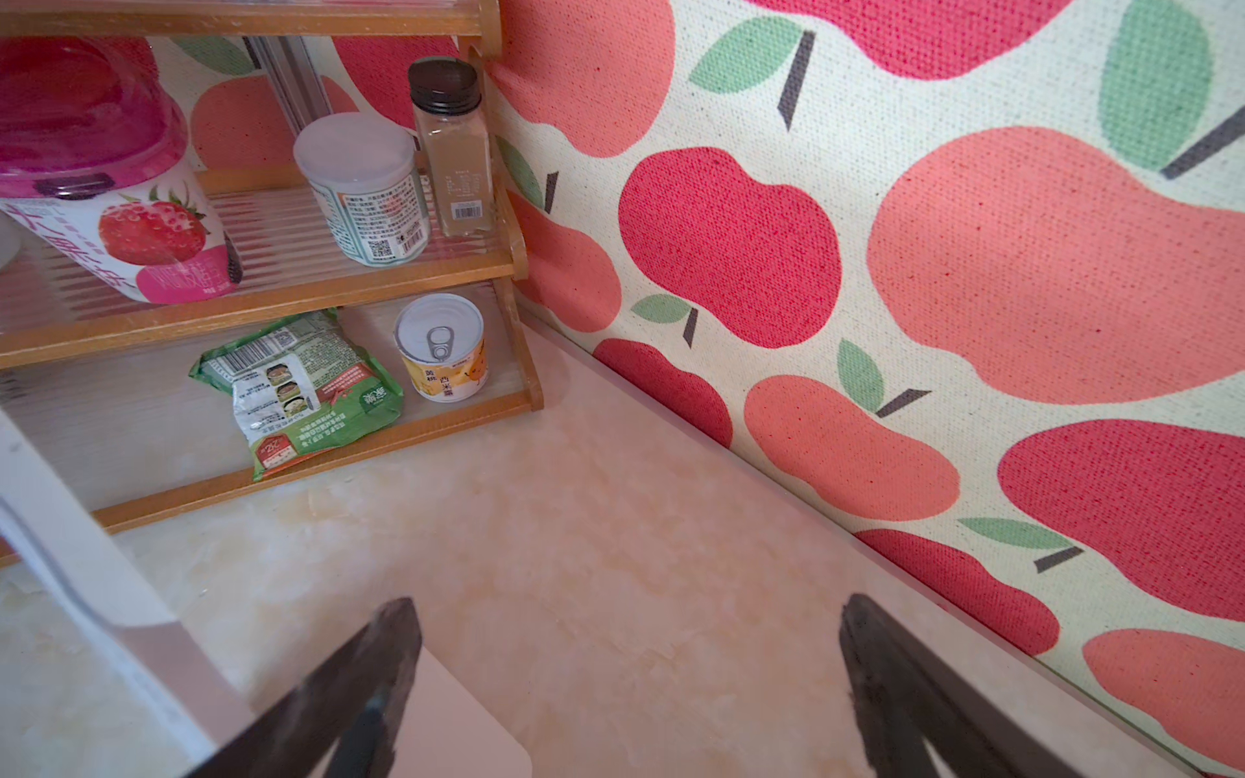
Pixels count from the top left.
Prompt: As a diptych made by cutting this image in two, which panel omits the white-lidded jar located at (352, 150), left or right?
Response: right

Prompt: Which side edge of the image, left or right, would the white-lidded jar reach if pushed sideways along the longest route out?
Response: right

